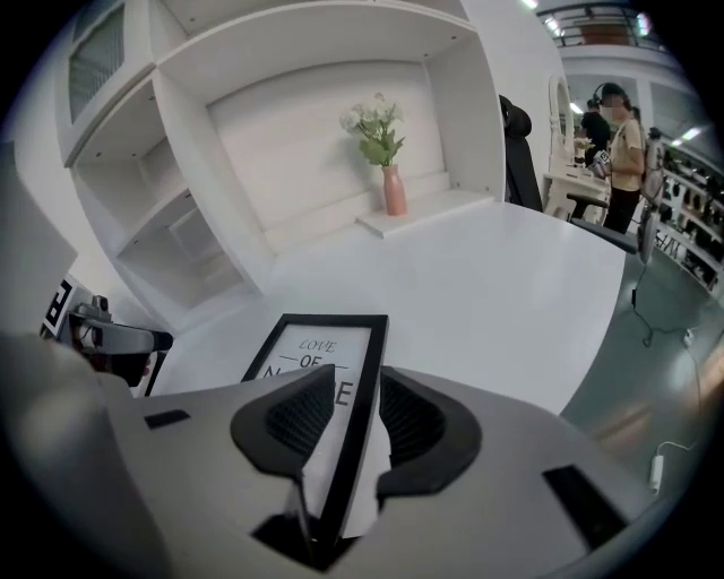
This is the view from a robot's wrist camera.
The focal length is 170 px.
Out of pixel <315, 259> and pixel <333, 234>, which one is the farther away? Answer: Pixel <333, 234> sits farther back.
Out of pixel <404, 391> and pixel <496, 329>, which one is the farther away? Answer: Pixel <496, 329> sits farther back.
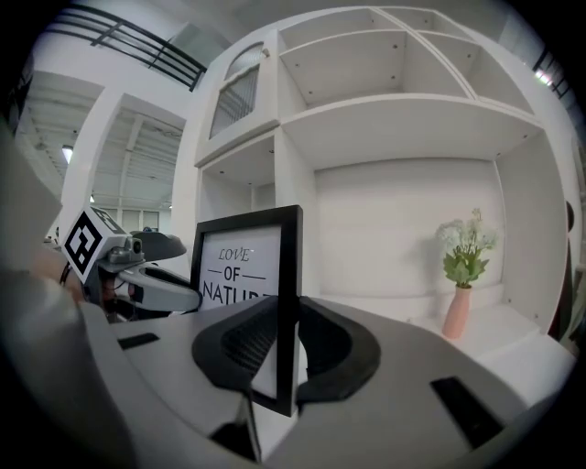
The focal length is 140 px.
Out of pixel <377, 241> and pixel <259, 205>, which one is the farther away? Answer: Pixel <259, 205> sits farther back.
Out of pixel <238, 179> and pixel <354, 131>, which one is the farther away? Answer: Pixel <238, 179> sits farther back.
